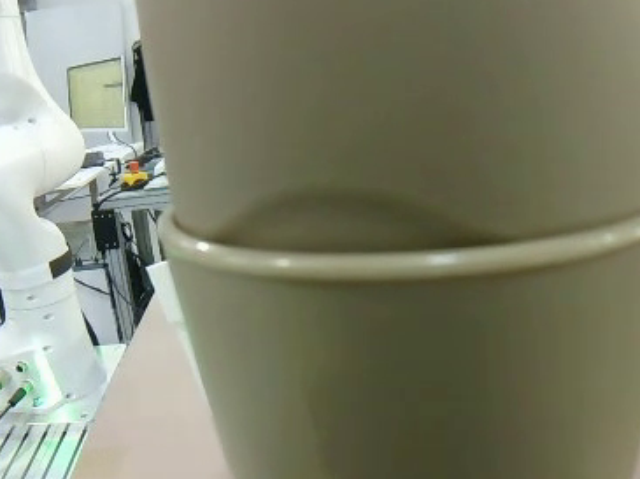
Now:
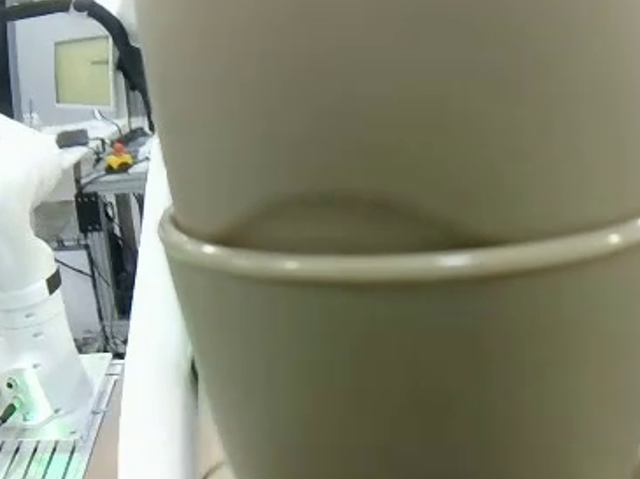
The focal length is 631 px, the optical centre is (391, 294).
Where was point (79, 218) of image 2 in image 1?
[96, 236]
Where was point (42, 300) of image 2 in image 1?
[49, 282]
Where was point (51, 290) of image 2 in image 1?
[57, 272]
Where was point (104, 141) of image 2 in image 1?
[119, 161]
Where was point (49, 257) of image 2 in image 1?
[56, 243]
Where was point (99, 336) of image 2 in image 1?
hidden
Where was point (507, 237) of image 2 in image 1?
moved
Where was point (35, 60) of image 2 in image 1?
[50, 87]
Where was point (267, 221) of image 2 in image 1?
on the gripper
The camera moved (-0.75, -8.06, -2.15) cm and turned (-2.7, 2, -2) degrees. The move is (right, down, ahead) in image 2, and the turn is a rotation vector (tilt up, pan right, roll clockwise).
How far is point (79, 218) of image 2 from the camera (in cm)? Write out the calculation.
Match in image 1: (96, 236)
Lens distortion: too large to triangulate
Depth ≈ 229.4 cm
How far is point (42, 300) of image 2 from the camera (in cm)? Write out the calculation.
Match in image 1: (49, 282)
Lens distortion: too large to triangulate
Depth ≈ 78.6 cm
